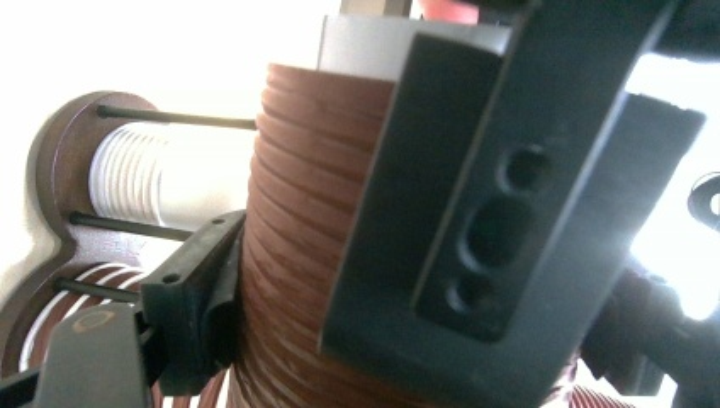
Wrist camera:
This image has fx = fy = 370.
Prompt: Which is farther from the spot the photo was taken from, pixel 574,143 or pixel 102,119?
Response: Pixel 102,119

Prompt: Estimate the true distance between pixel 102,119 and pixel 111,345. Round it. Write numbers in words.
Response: Twenty-one centimetres

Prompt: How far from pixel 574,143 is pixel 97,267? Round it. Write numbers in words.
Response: Twenty-seven centimetres

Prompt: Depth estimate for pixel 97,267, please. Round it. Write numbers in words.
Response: Twenty-three centimetres

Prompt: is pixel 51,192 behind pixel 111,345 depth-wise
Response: Yes

